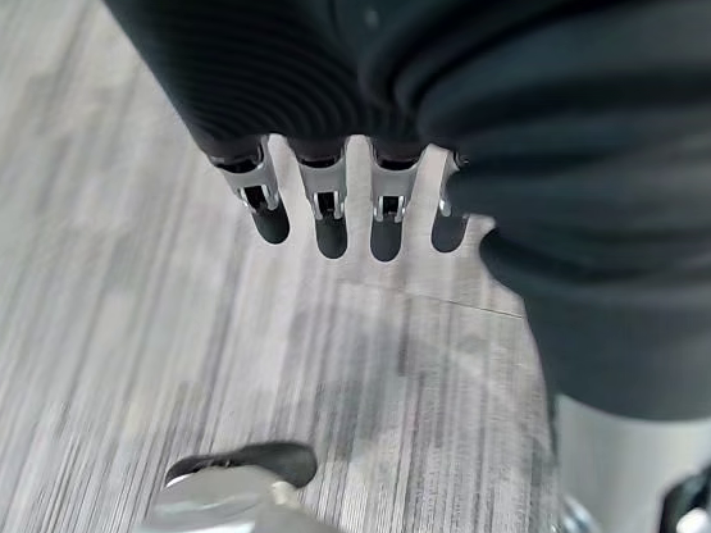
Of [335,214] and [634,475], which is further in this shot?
[335,214]

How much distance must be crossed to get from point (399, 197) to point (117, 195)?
49.6 cm

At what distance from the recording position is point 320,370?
501mm

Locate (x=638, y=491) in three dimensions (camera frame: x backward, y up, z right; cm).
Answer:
(-6.8, -4.1, 5.2)

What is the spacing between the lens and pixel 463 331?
53.4 centimetres

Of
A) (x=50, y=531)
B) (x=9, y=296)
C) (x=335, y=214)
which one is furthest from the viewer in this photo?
(x=9, y=296)

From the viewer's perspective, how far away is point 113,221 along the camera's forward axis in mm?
523

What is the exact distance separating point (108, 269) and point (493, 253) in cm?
54.5

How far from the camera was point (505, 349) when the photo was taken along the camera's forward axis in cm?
53.1

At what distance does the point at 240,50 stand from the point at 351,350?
0.465m

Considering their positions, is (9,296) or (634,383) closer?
(634,383)

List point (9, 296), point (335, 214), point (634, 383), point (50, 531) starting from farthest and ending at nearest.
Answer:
point (9, 296)
point (50, 531)
point (335, 214)
point (634, 383)

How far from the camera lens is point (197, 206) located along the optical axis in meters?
0.542

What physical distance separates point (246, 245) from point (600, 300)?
0.511 meters

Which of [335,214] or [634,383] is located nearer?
[634,383]

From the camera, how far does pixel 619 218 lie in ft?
0.172

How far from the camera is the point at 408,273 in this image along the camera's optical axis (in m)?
0.550

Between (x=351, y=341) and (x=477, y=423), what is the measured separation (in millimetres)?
195

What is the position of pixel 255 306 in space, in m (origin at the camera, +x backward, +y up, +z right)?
(-0.515, -0.053, -0.128)

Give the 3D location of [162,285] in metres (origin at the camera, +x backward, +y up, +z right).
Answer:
(-0.508, -0.024, -0.242)

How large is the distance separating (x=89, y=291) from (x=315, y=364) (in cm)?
28.9

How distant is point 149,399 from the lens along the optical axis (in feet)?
1.546

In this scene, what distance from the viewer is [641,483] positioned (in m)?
0.068
